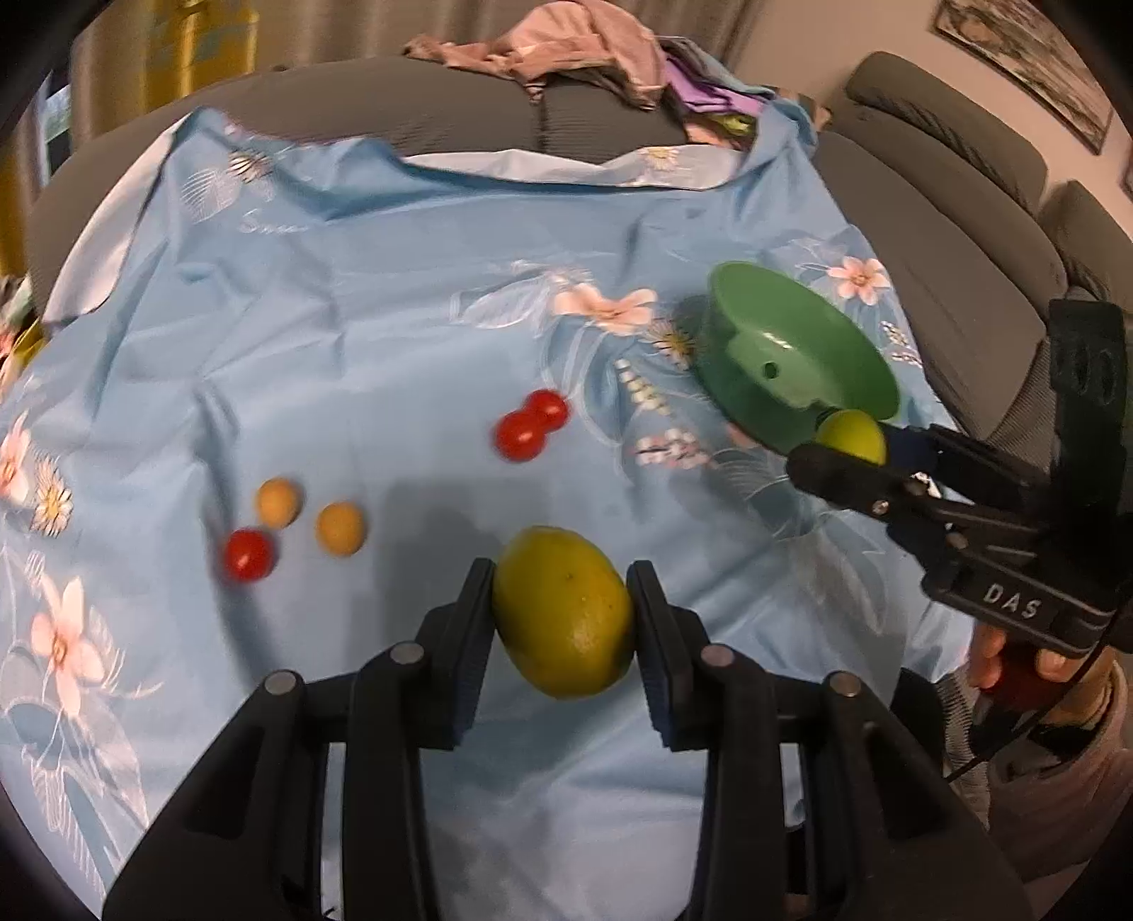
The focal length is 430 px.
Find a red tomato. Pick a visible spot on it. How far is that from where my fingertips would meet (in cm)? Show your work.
Where the fingertips would meet: pixel (567, 576), depth: about 13.1 cm
Red tomato: pixel (521, 433), depth: about 24.7 cm
Ahead = object depth - fingertip depth = 24.7 - 13.1 = 11.6 cm
Right of the fingertips: about -2.6 cm
Down from the fingertips: about -5.2 cm
Distance = sqrt(ahead^2 + right^2 + down^2) = sqrt(11.6^2 + (-2.6)^2 + (-5.2)^2) = 13.0 cm
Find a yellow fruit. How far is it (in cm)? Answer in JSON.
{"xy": [560, 599], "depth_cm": 9.1}
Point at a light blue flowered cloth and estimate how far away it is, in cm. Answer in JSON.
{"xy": [332, 318], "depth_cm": 26.2}
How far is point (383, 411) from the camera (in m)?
0.260
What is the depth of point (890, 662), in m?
0.220
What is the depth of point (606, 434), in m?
0.288
